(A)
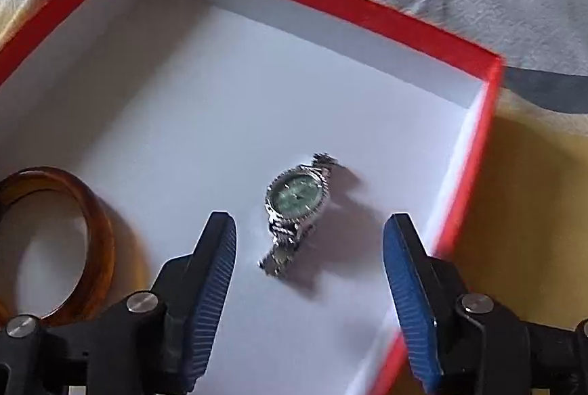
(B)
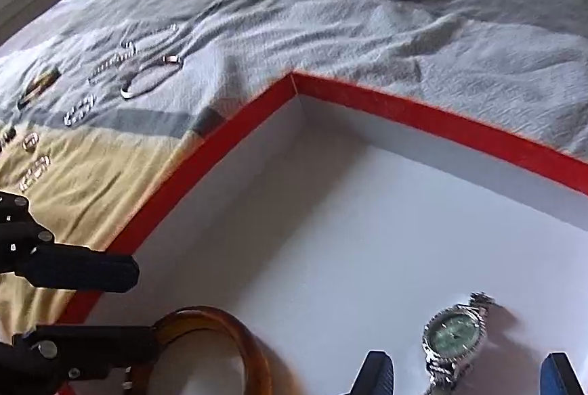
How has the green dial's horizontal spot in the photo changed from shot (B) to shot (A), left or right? left
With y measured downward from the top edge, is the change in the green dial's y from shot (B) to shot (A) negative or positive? negative
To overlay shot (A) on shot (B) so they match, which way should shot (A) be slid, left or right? right
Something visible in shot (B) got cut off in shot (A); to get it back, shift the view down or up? up
